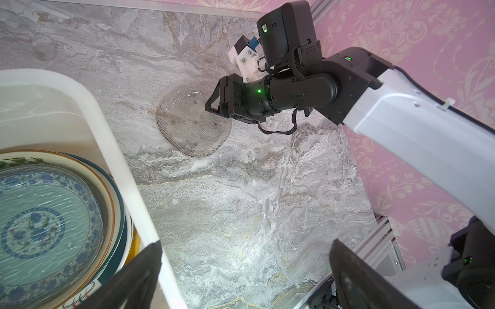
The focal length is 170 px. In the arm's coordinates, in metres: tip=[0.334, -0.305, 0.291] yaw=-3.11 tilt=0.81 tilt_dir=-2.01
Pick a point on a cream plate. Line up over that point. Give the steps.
Cream plate: pixel (88, 165)
Where the gripper would land: (180, 212)
Gap right in the image ≈ -0.132 m
Gap up in the image ≈ 0.066 m
Image right, in the arm's axes = (cos(yaw), sin(yaw)) = (cos(-3.11), sin(-3.11)) = (-1.000, -0.032)
Image up, in the arm's axes = (-sin(yaw), cos(yaw)) = (0.032, -1.000)
Move = gap right × image right + gap up × image up = -0.132 × (-1.000, -0.032) + 0.066 × (0.032, -1.000) = (0.134, -0.062) m
Target = tip + move = (0.334, -0.305) + (0.134, -0.062) = (0.468, -0.367) m
Length of the move = √(0.134² + (-0.062)²) = 0.148 m
Lined up before the move (within 0.02 m)? 0.148 ≥ 0.02, so no
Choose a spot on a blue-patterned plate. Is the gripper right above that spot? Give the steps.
Blue-patterned plate: pixel (48, 222)
Where the gripper would land: (180, 212)
Gap right in the image ≈ -0.164 m
Gap up in the image ≈ -0.001 m
Image right, in the arm's axes = (cos(yaw), sin(yaw)) = (cos(-3.11), sin(-3.11)) = (-1.000, -0.032)
Image up, in the arm's axes = (-sin(yaw), cos(yaw)) = (0.032, -1.000)
Move = gap right × image right + gap up × image up = -0.164 × (-1.000, -0.032) + (-0.001) × (0.032, -1.000) = (0.164, 0.006) m
Target = tip + move = (0.334, -0.305) + (0.164, 0.006) = (0.498, -0.299) m
Length of the move = √(0.164² + 0.006²) = 0.164 m
Lined up (within 0.02 m)? 0.164 ≥ 0.02, so no
